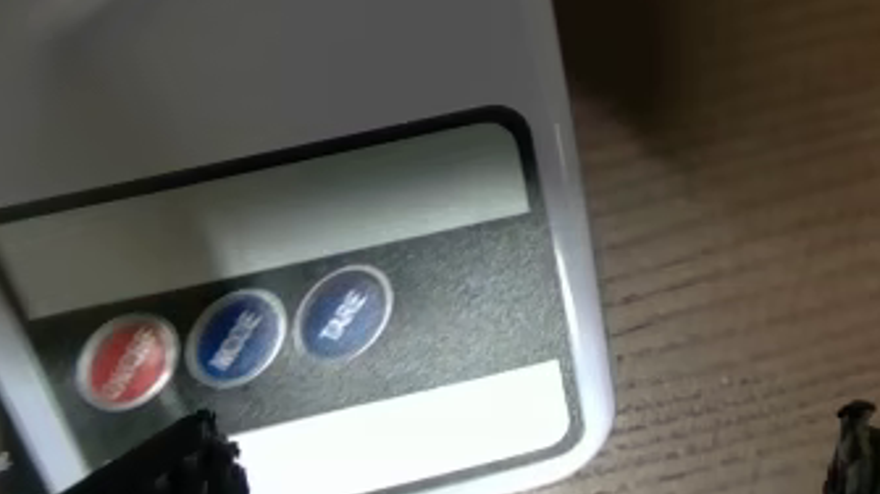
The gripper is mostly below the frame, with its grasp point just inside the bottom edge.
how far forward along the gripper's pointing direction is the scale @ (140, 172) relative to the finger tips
That'd be 2.0 cm.
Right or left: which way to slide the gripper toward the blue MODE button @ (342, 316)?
It's left for the blue MODE button @ (342, 316).
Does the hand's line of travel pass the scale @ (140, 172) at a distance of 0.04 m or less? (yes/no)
No.
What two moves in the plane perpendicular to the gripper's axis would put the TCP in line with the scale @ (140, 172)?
The gripper should go 4.7 cm to the left and 2.8 cm up.
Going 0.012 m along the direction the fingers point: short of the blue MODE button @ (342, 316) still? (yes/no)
Yes.
